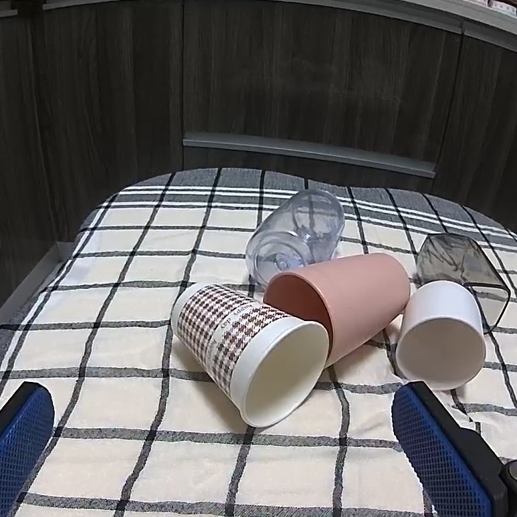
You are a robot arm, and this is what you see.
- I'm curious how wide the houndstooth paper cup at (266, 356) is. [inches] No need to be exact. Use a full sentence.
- Width-wise, the houndstooth paper cup at (266, 356) comes in at 2 in.
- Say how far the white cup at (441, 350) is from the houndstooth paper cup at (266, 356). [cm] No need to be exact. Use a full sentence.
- A straight line from the white cup at (441, 350) to the houndstooth paper cup at (266, 356) would be 14 cm long.
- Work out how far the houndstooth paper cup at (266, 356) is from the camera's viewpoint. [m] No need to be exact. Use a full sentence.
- Measured from the camera, the houndstooth paper cup at (266, 356) is 0.22 m away.
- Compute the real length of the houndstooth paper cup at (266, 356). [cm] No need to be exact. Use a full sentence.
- The actual length of the houndstooth paper cup at (266, 356) is close to 10 cm.
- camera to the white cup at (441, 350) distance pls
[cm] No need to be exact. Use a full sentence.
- The camera is separated from the white cup at (441, 350) by 26 cm.
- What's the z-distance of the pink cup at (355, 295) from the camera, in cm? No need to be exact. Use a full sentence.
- Relative to the camera, the pink cup at (355, 295) sits at a depth of 27 cm.
